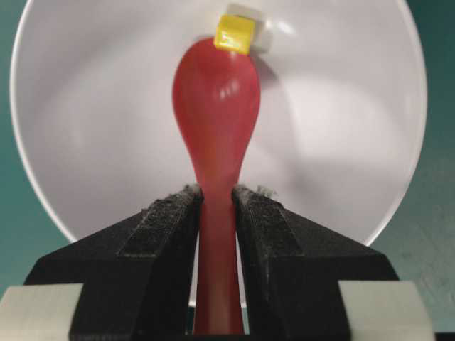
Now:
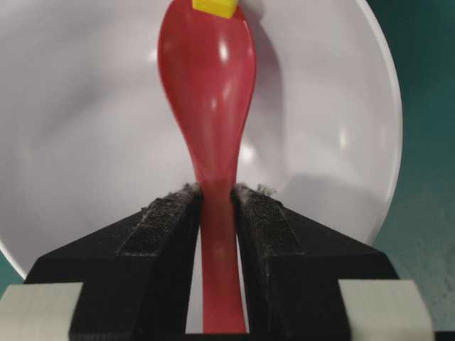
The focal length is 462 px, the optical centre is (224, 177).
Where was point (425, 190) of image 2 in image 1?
[444, 160]
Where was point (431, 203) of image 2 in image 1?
[449, 172]
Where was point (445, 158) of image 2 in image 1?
out of view
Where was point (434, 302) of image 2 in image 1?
[448, 263]
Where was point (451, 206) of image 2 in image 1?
out of view
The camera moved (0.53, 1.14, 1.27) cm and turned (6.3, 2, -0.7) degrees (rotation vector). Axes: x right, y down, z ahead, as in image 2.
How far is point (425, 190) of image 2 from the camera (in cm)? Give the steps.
Match in image 1: (444, 160)
Lens distortion: small
Corrected for the turn = (444, 160) rotated by (-6.3, -2, 0.7) degrees = (425, 213)
Shift in y = 213 - 190 = 23 px
Pixels from centre = 213 - 177 = 36 px
Depth = (focal length * move down - pixels from centre * move ahead) / shift = (462 * 1.14 - 36 * 1.27) / 23 = (526.68 - 45.72) / 23 = 480.96 / 23 = 20.9 cm
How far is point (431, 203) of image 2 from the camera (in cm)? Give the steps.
Match in image 1: (449, 172)
Lens distortion: small
Corrected for the turn = (449, 172) rotated by (-6.3, -2, 0.7) degrees = (430, 225)
Shift in y = 225 - 203 = 22 px
Pixels from centre = 225 - 177 = 48 px
Depth = (focal length * move down - pixels from centre * move ahead) / shift = (462 * 1.14 - 48 * 1.27) / 22 = (526.68 - 60.96) / 22 = 465.72 / 22 = 21.2 cm
